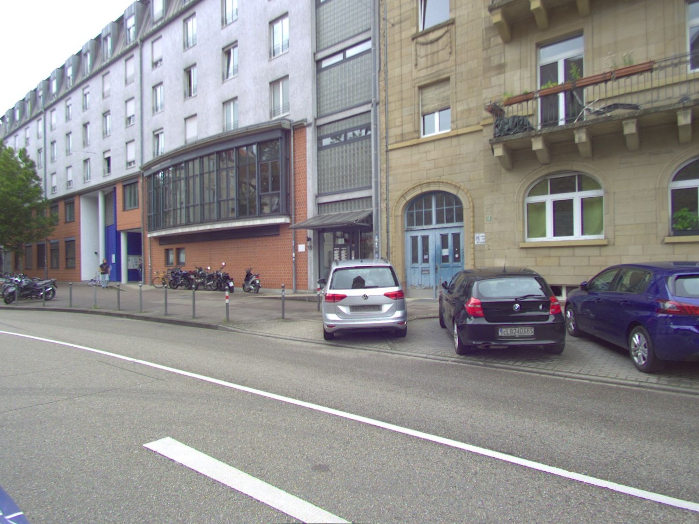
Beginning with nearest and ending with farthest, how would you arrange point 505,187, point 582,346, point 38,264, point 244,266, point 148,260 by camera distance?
1. point 582,346
2. point 505,187
3. point 244,266
4. point 148,260
5. point 38,264

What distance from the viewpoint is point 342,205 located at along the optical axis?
18.0 m

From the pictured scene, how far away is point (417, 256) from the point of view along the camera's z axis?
1728 cm

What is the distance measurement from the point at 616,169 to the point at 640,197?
0.88m

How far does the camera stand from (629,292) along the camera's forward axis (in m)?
6.87

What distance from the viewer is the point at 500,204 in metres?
13.2

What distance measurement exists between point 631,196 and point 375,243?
26.1 ft

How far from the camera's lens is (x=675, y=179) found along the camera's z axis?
11.1 meters

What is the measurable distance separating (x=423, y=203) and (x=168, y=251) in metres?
16.2

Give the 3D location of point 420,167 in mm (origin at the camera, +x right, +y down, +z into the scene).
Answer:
(2427, -3191, 15260)

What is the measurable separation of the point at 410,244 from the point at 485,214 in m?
2.99

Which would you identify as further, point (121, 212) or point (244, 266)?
point (121, 212)

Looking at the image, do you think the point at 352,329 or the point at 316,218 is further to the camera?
the point at 316,218

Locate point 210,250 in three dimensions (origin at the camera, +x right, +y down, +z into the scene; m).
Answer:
(-7.43, -0.58, 22.85)

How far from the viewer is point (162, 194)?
2426 cm

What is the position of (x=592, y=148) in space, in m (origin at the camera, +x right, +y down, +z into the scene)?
(6.33, -2.89, 11.77)

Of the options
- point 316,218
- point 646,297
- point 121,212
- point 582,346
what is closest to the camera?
point 646,297

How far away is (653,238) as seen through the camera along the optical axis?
1105cm

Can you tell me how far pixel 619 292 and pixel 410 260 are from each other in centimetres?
896

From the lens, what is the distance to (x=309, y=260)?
725 inches

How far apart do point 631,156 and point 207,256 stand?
742 inches

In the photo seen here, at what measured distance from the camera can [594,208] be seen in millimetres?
12287

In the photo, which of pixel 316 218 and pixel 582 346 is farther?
pixel 316 218
